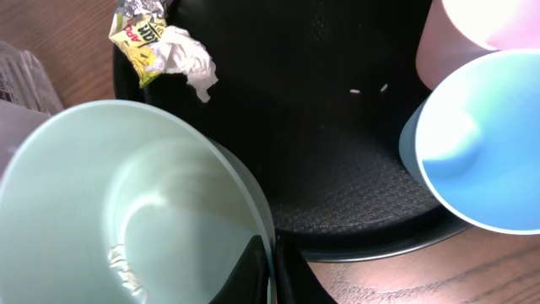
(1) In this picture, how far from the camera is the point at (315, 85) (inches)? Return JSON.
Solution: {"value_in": 8.6}
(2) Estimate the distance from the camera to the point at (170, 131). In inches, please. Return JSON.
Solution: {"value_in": 5.0}
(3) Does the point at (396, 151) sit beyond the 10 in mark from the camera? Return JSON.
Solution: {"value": false}
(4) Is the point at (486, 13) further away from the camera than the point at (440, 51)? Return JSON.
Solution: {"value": false}
